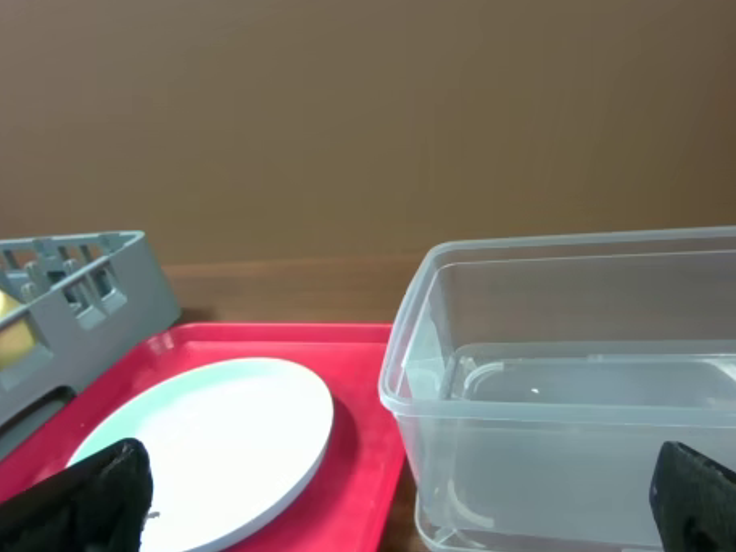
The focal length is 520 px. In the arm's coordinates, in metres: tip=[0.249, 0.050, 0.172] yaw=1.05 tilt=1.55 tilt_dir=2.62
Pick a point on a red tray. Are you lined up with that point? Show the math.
Red tray: pixel (326, 531)
Where the gripper would land if lowered vertically: below the picture
Gap right in the picture ≈ -0.069 m
Gap up in the picture ≈ 0.132 m
Picture right, in the arm's axes = (cos(yaw), sin(yaw)) = (cos(1.05), sin(1.05)) = (0.498, 0.867)
Picture up, in the arm's axes = (-sin(yaw), cos(yaw)) = (-0.867, 0.498)
Move = gap right × picture right + gap up × picture up = -0.069 × (0.498, 0.867) + 0.132 × (-0.867, 0.498) = (-0.149, 0.006) m
New position = tip + move = (0.249, 0.050) + (-0.149, 0.006) = (0.100, 0.056) m
Length of the move = √((-0.149)² + 0.006²) = 0.149 m
Lined up (within 0.02 m)? 0.149 ≥ 0.02, so no
